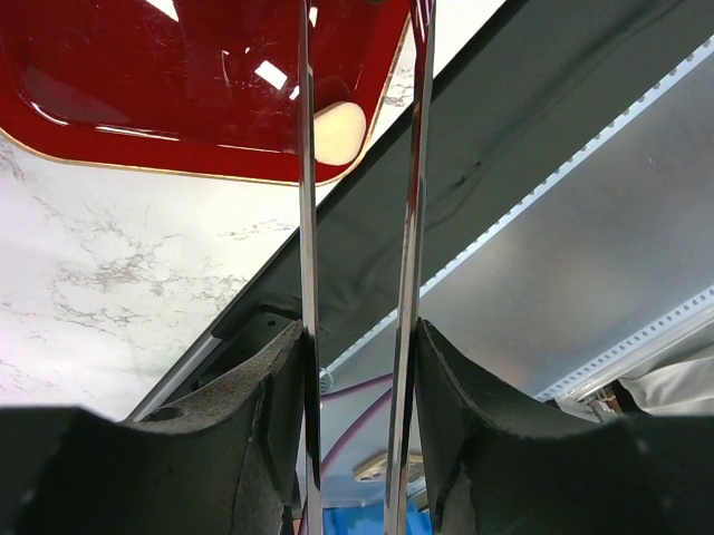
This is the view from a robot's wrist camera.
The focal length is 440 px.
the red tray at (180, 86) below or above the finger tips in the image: above
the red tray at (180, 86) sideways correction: 8.4 cm to the left
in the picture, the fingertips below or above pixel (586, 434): above
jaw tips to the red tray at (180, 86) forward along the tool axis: 11.5 cm
